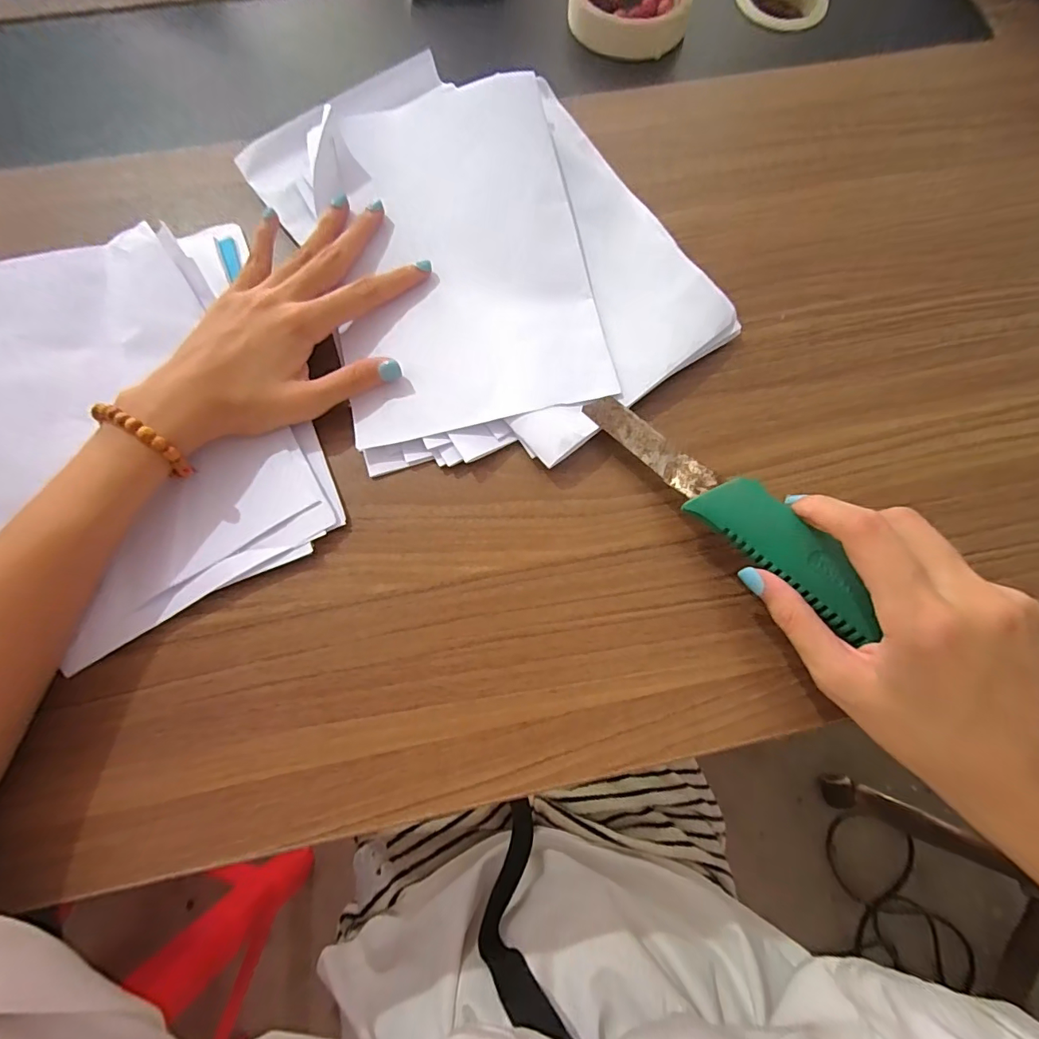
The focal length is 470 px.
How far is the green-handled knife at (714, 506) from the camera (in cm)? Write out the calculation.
Edges: (594, 400), (881, 635)
Actual size across the line of sight ≈ 18.0 cm
Apparent size = √((881 - 594)² + (635 - 400)²) = 371 px
Depth = focal length · actual size / apparent size = 470 · 18.0 / 371 = 22.8 cm
